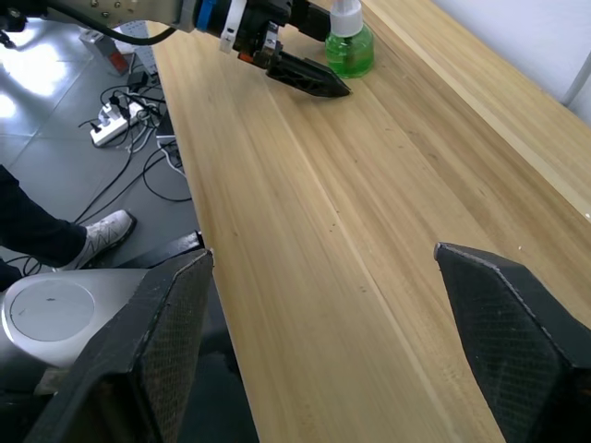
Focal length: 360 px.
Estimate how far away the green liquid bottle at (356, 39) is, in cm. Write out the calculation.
Physical size ≈ 4.2 cm
Edges: (327, 39), (373, 39)
Apparent size = 373 − 327 = 46 px
Depth = focal length × physical size / apparent size = 360 × 4.2 / 46 = 32.9 cm
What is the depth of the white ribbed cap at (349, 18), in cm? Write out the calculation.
Physical size ≈ 2.8 cm
Edges: (330, 18), (362, 18)
Apparent size = 362 − 330 = 32 px
Depth = focal length × physical size / apparent size = 360 × 2.8 / 32 = 31.5 cm
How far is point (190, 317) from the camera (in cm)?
8.2
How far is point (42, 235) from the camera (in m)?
0.87
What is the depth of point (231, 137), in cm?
31.9
